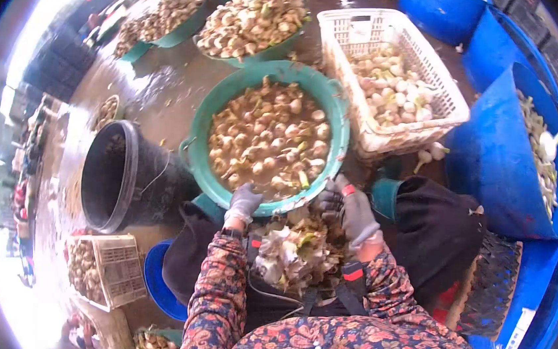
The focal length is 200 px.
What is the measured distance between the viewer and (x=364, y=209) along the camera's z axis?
1.075 feet

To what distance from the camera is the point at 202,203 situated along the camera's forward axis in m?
0.549

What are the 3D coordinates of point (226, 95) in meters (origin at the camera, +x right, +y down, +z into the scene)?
(-0.197, -0.296, 0.701)

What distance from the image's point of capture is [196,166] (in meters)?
0.635

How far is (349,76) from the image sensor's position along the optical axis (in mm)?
483

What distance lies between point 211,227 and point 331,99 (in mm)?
507

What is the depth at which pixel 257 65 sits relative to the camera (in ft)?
2.291

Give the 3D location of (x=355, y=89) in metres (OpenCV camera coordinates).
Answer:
(0.196, -0.224, 0.471)

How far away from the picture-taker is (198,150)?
66.9cm

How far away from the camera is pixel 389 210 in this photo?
449 mm

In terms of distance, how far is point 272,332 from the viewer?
8.71 inches

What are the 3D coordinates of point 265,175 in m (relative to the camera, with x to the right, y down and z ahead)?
(-0.044, 0.002, 0.640)

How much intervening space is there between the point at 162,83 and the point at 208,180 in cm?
80.6

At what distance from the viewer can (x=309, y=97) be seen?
2.198ft
